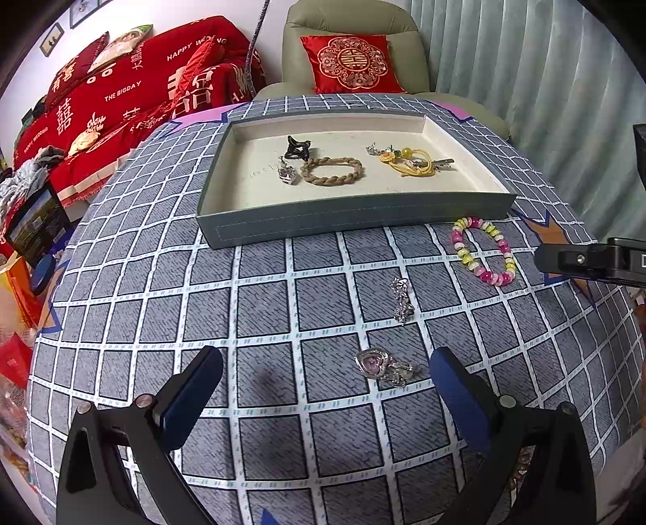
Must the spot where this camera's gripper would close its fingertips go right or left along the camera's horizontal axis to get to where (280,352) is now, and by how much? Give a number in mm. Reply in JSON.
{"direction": "left", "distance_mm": 26}

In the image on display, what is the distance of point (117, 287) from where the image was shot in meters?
0.16

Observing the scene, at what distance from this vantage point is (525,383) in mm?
119

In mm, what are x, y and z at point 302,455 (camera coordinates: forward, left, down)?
(105, 12, 93)

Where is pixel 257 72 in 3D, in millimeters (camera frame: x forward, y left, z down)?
(1041, 396, -1179)

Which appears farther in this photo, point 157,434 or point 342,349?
point 342,349

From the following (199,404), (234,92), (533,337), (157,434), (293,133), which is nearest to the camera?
(157,434)

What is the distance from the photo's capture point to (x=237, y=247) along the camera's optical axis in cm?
18.5

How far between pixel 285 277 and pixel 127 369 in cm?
13.6

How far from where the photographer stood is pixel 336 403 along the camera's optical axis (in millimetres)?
122

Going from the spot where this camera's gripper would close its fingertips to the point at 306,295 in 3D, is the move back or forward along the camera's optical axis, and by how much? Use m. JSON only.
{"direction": "forward", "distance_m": 0.030}

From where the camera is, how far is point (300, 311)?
154 mm

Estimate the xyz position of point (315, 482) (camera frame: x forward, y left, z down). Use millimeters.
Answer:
(96, 5, 106)

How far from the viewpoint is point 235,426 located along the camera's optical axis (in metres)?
0.11

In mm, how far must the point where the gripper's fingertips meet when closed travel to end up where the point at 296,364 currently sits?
23

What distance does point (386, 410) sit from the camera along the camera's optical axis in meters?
0.12

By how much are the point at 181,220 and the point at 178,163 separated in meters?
0.14

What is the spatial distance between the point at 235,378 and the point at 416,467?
0.11 metres

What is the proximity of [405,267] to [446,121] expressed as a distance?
1.402 feet

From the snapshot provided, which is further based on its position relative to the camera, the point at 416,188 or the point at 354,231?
the point at 416,188

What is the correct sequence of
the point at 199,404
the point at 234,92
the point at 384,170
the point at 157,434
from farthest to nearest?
1. the point at 234,92
2. the point at 384,170
3. the point at 199,404
4. the point at 157,434

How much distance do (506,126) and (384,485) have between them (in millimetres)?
1134

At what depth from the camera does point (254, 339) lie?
0.14 metres

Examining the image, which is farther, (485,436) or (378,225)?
(378,225)

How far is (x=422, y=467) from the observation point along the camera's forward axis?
0.10 m

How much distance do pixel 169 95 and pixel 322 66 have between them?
921 millimetres

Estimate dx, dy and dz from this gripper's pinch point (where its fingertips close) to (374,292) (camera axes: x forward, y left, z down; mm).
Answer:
(32, -33, -24)
